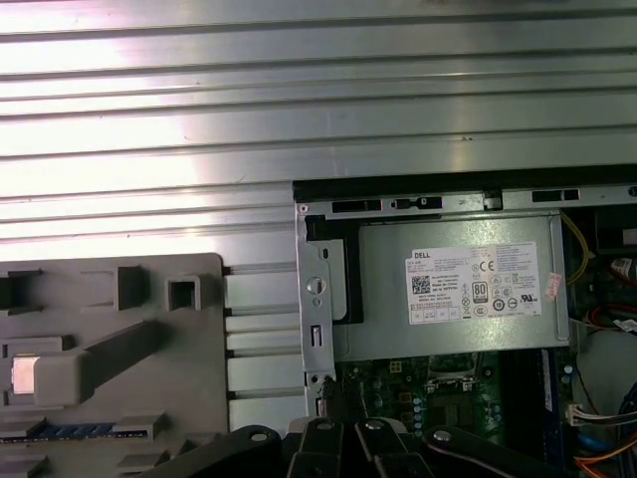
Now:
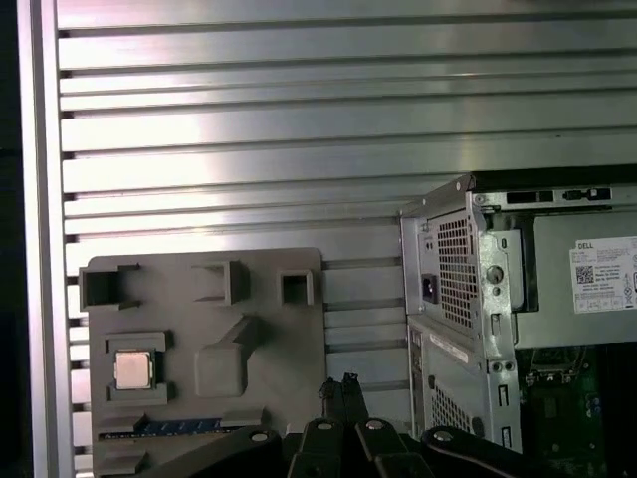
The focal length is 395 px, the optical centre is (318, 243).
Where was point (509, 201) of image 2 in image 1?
[334, 210]
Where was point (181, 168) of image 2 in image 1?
[85, 174]
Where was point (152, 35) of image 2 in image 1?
[58, 41]
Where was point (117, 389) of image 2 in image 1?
[15, 394]
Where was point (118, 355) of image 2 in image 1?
[16, 359]
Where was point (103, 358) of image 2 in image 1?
[2, 363]
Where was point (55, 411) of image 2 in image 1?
out of view
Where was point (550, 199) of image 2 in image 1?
[378, 208]
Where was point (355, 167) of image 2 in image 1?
[258, 173]
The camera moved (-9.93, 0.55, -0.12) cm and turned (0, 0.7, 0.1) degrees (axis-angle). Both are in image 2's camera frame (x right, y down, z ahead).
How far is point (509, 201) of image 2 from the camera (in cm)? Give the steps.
In image 1: (334, 210)
Lens distortion: small
With the camera's turn undone = (334, 210) rotated by (0, -0.7, -0.1) degrees = (329, 210)
Parallax in x = 329 - 509 = -180 px
Pixels from centre = 329 - 318 = 11 px
Depth = (focal length × move right - pixels from centre × move ahead) / parallax = (395 × (-9.93) - 11 × (-0.12)) / (-180) = (-3922.35 - (-1.32)) / (-180) = -3921.03 / (-180) = 21.8 cm
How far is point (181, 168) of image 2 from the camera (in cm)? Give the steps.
In image 1: (85, 174)
Lens distortion: small
With the camera's turn undone = (85, 174) rotated by (0, -0.7, -0.1) degrees = (78, 174)
Parallax in x = 78 - 181 = -103 px
Pixels from centre = 78 - 318 = -240 px
Depth = (focal length × move right - pixels from centre × move ahead) / parallax = (395 × (-9.93) - (-240) × (-0.12)) / (-103) = (-3922.35 - 28.8) / (-103) = -3951.15 / (-103) = 38.4 cm
